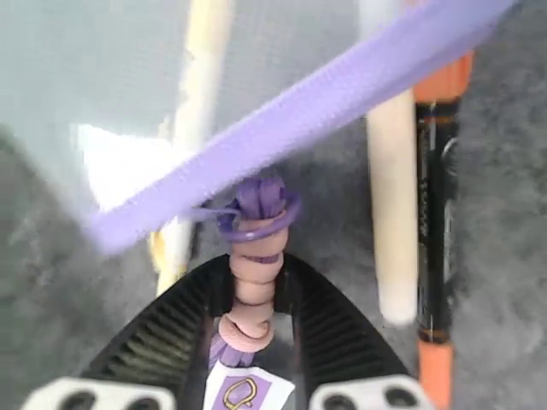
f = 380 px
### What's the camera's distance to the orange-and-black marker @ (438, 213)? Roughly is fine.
11 cm.

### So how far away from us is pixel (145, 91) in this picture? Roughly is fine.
12 cm.

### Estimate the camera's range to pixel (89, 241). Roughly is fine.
13 cm.

